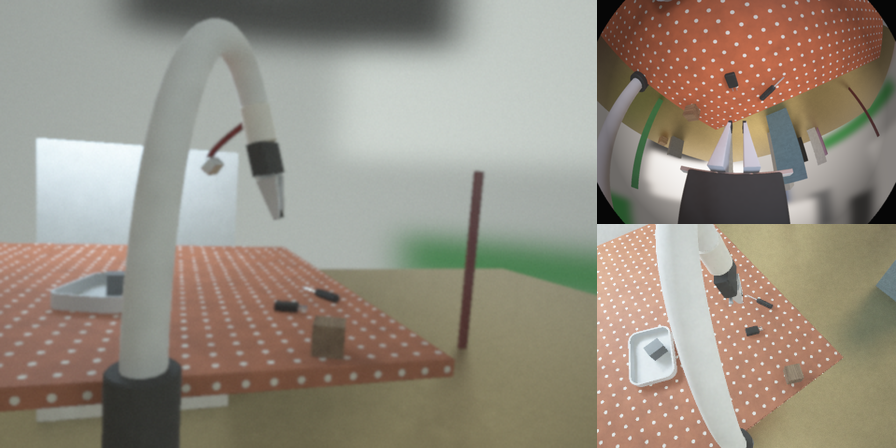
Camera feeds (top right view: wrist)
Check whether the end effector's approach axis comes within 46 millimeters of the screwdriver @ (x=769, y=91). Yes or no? no
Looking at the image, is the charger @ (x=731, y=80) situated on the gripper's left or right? My answer: left.
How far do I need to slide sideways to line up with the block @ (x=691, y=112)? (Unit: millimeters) My estimate is 181 millimeters left.
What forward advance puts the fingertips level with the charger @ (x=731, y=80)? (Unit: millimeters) 162 millimeters ahead.
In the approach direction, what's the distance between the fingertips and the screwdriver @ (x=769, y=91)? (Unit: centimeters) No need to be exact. Something like 18 centimeters.
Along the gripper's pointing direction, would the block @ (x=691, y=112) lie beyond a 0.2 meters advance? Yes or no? no
